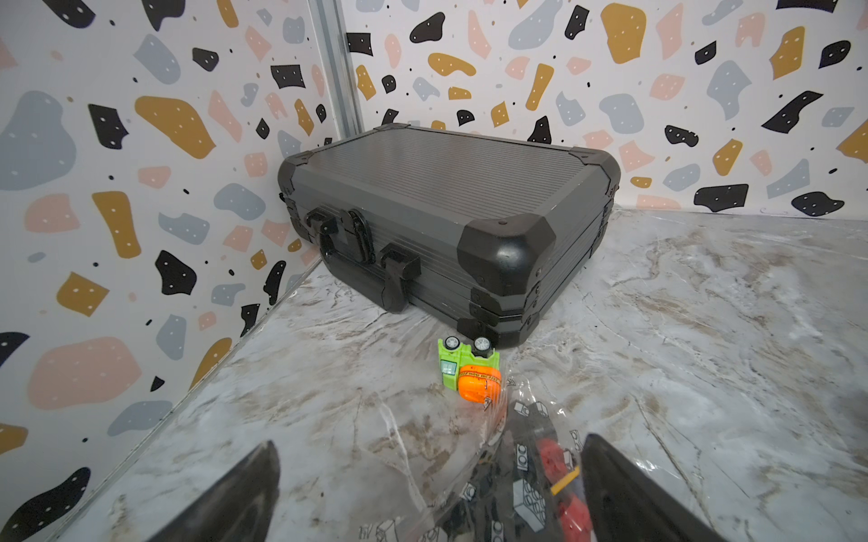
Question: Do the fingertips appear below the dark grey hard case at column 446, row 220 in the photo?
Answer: Yes.

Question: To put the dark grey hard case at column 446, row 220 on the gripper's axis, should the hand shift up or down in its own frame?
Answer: up

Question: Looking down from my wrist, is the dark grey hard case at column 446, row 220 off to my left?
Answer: No.

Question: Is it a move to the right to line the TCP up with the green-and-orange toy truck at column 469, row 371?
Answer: Yes.

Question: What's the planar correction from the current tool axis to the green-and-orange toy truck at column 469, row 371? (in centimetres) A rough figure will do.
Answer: right 3 and down 6

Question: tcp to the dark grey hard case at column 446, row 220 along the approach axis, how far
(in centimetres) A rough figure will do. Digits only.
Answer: 16

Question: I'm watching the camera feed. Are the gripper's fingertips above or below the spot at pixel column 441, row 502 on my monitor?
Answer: Above.

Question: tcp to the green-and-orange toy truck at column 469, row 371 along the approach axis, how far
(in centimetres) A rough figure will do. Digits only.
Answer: 10

